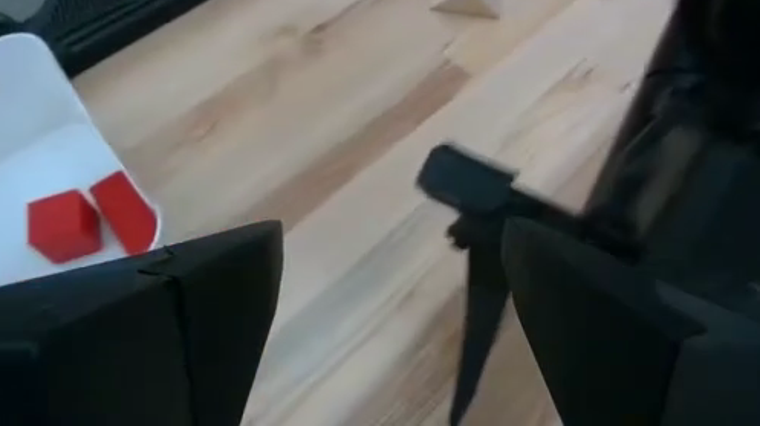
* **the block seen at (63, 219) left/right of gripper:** Left.
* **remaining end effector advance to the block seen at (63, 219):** 160 mm.
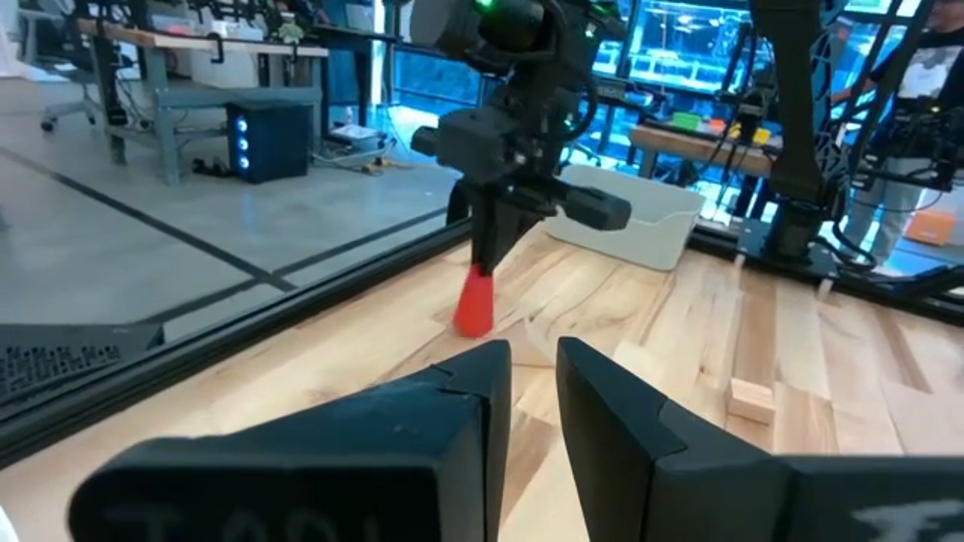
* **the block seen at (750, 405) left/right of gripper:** Right.
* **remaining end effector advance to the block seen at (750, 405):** 216 mm.
